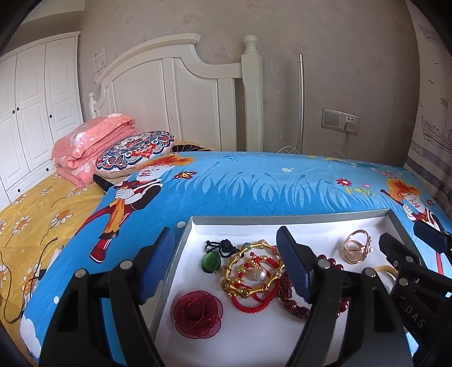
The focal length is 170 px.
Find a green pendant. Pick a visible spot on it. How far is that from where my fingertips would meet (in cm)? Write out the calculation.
Where the fingertips would meet: at (225, 231), depth ≈ 13.1 cm
Green pendant: at (210, 262), depth ≈ 17.3 cm
Forward = object depth − fingertip depth = 17.3 − 13.1 = 4.2 cm
Right of the fingertips ≈ -1.5 cm
Down from the fingertips ≈ 4.6 cm
Distance = √(forward² + right² + down²) = √(4.2² + (-1.5)² + 4.6²) = 6.4 cm
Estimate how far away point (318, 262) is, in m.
0.07
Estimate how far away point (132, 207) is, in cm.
27.3
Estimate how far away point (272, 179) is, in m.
0.33
